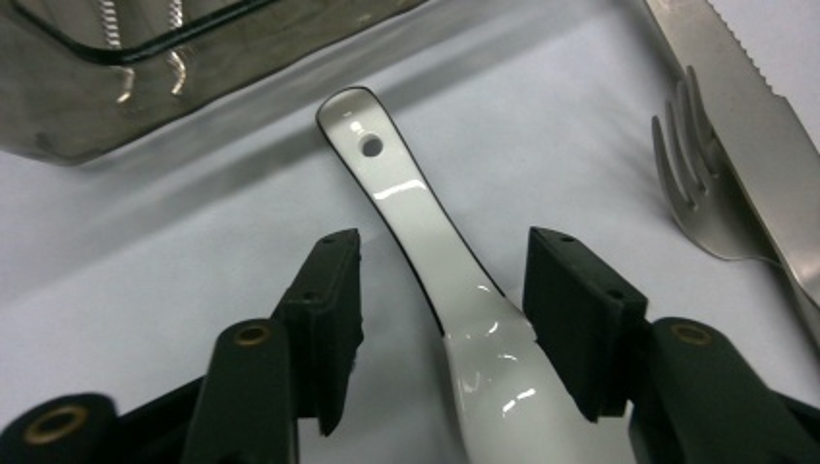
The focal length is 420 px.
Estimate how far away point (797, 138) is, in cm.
11.3
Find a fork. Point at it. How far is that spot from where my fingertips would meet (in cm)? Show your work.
Where the fingertips would meet: pixel (445, 260), depth ≈ 11.4 cm
Fork: pixel (712, 209), depth ≈ 12.0 cm
Ahead = object depth - fingertip depth = 12.0 - 11.4 = 0.6 cm
Right of the fingertips ≈ 7.8 cm
Down from the fingertips ≈ -1.4 cm
Straight-line distance = √(ahead² + right² + down²) = √(0.6² + 7.8² + (-1.4)²) = 7.9 cm
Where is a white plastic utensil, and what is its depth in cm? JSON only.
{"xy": [523, 422], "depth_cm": 9.5}
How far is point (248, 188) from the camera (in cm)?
11.2
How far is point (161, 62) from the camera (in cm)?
8.6
